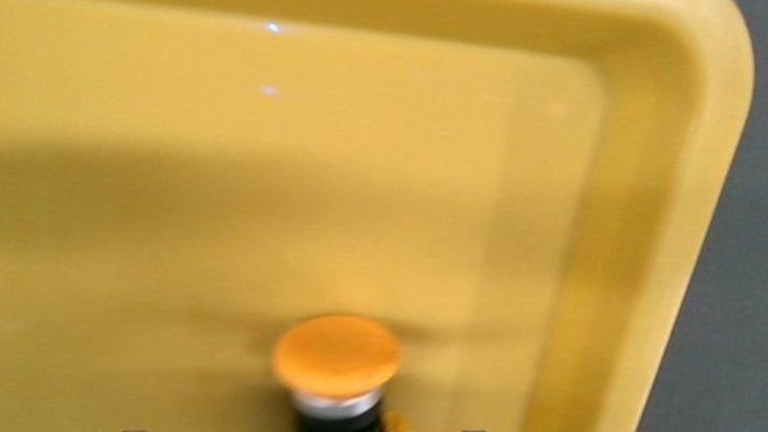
**Question:** For moving the yellow tray seen at [170, 146] to the orange-yellow cap seen at [340, 356], state the direction in the image: up or down.
**Answer:** down

**Question:** which way does the orange-yellow cap seen at [340, 356] need to move to get to the yellow tray seen at [170, 146]? left or right?
**Answer:** left

**Question:** Does the orange-yellow cap seen at [340, 356] come in narrower than 7 cm?
**Answer:** yes

